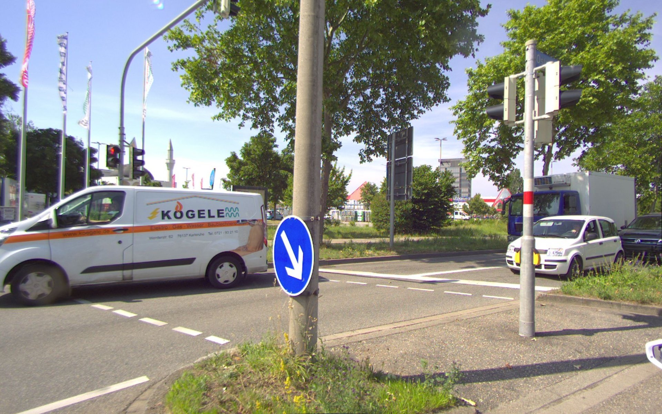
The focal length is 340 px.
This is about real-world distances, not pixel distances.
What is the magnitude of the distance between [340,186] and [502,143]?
1040cm

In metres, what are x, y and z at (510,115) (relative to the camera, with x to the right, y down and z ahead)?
(2.26, -1.15, 4.35)

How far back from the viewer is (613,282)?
5823 mm

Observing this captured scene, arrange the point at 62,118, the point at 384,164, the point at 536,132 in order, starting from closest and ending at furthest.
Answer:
the point at 536,132 < the point at 384,164 < the point at 62,118

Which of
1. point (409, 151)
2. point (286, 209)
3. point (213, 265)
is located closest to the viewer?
point (286, 209)

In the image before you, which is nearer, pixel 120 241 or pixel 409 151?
pixel 120 241

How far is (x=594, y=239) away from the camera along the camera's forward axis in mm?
8631

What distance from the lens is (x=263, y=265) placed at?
731 cm

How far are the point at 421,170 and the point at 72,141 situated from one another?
35203 mm

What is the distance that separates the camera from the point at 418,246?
1337 cm

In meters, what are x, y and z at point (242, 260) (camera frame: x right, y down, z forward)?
(-1.86, 1.00, 6.95)

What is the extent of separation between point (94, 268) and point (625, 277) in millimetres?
9251

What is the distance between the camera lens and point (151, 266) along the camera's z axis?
20.2 ft

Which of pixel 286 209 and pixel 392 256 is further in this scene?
pixel 392 256

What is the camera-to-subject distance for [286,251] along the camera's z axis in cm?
1058

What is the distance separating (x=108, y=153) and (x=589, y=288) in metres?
10.7

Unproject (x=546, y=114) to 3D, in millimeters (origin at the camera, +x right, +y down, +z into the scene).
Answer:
(2696, -1153, 4303)

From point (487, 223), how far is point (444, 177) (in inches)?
317

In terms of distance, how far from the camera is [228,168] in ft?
94.2

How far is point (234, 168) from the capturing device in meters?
27.4

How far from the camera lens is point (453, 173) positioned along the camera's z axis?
24477mm

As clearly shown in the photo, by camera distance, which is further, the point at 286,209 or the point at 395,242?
the point at 395,242

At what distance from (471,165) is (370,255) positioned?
43.0 feet
